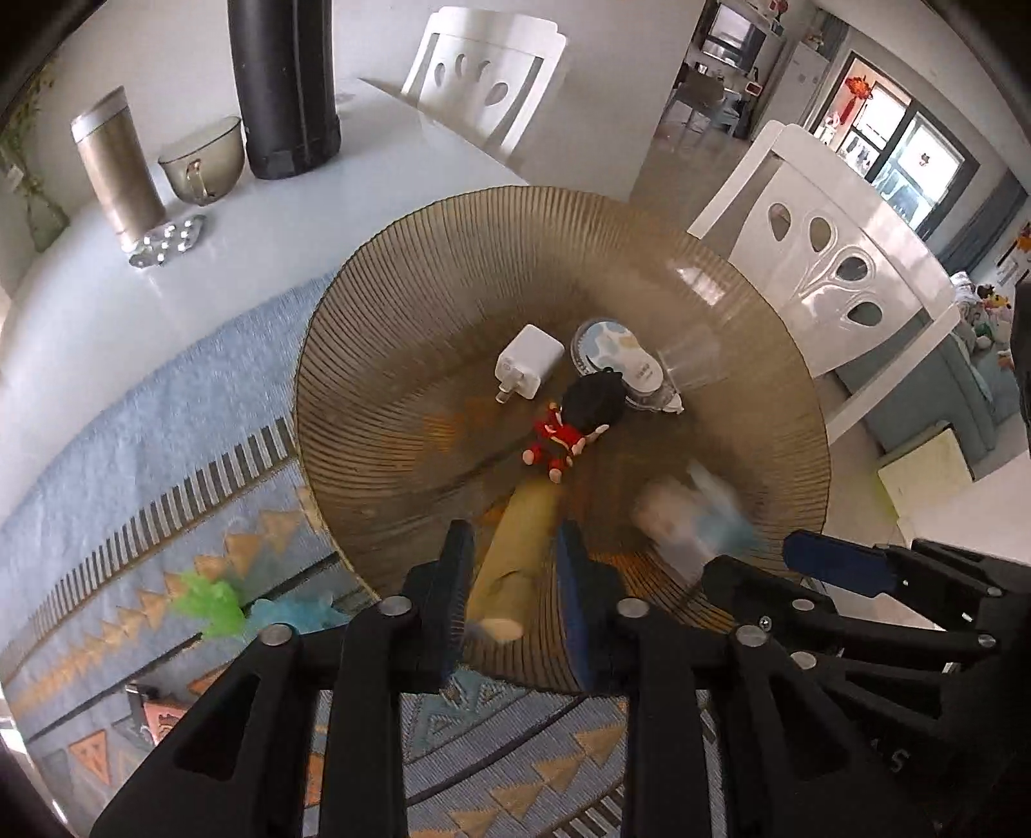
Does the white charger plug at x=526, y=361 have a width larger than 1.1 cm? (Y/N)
Y.
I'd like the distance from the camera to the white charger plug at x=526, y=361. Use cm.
20.9
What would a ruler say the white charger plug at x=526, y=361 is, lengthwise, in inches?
1.8
